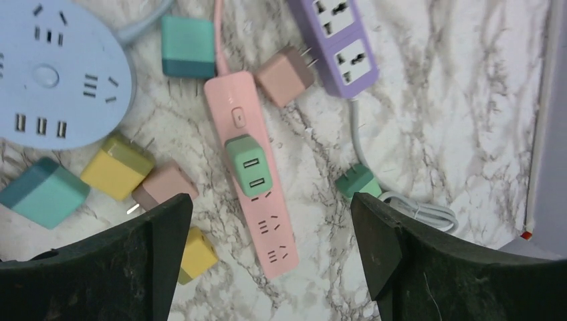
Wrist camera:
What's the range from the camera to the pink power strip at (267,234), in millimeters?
314 millimeters
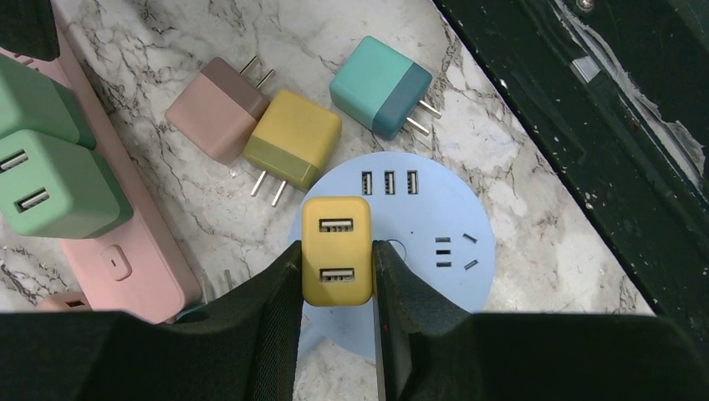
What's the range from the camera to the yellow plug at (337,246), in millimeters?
132 millimeters
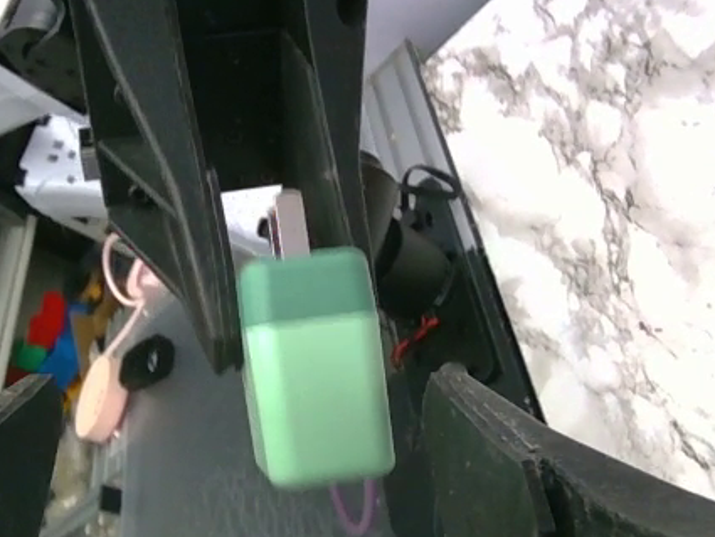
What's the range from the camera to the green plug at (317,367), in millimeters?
140 millimeters
